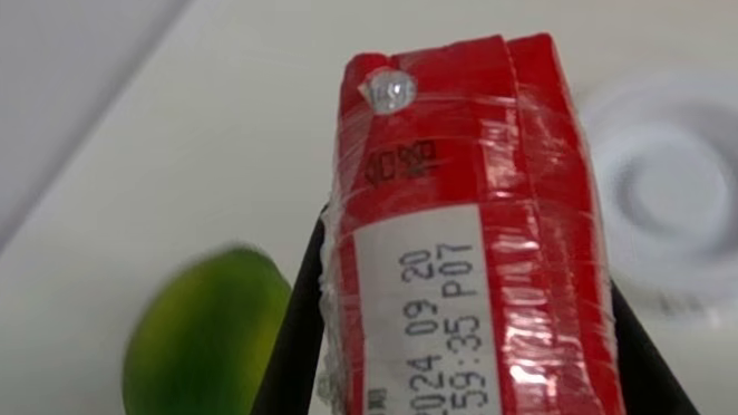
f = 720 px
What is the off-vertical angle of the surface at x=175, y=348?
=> approximately 83°
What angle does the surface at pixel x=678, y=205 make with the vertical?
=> approximately 89°
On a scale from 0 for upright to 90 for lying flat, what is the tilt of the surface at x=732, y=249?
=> approximately 62°
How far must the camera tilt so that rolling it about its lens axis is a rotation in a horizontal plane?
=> approximately 30°
